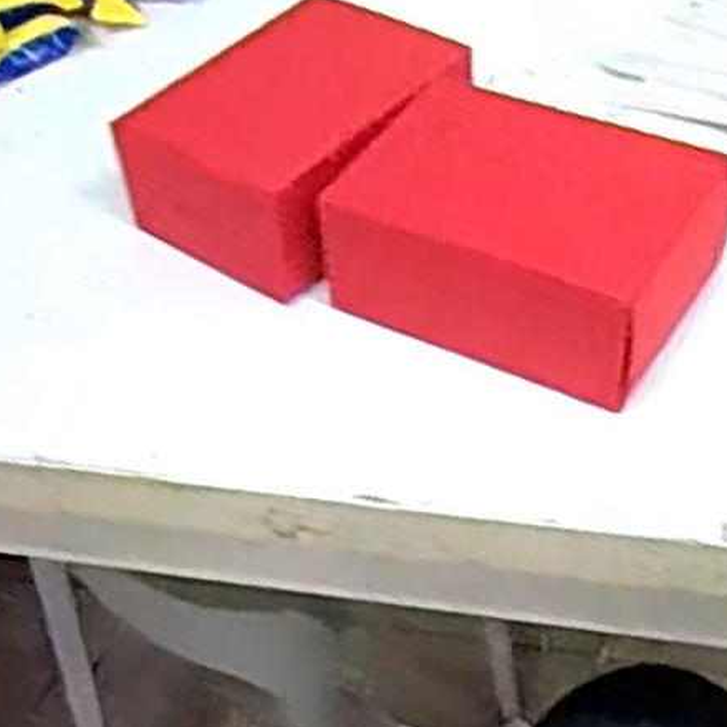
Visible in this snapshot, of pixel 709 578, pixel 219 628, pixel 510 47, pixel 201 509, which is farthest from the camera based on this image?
pixel 219 628

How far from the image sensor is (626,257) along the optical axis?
15.57 inches

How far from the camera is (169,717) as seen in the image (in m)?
1.08

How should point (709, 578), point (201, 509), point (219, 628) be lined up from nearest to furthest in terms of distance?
point (709, 578)
point (201, 509)
point (219, 628)

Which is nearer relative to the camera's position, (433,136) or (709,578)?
(709,578)

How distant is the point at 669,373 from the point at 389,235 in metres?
0.10

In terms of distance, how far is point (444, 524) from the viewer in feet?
1.25

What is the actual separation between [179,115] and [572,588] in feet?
0.66

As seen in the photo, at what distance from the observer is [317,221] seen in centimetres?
42.0

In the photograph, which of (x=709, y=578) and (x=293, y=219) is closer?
(x=709, y=578)

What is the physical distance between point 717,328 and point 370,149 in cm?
12.6

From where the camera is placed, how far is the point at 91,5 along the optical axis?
58.4 centimetres

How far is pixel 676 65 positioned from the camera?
1.683ft

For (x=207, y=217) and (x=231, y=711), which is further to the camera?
(x=231, y=711)

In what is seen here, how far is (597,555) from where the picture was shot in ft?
1.23

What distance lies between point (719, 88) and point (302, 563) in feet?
0.79

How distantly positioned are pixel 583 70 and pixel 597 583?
0.22 m

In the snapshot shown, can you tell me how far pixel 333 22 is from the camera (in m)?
0.47

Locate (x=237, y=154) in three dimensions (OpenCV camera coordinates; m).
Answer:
(-0.040, -0.066, 0.421)

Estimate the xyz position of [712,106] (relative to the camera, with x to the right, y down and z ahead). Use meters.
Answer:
(0.130, -0.095, 0.494)

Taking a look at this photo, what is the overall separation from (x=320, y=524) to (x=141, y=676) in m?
0.71

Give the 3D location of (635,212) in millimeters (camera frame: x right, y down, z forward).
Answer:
(83, -46, 403)

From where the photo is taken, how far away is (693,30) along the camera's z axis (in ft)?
1.72
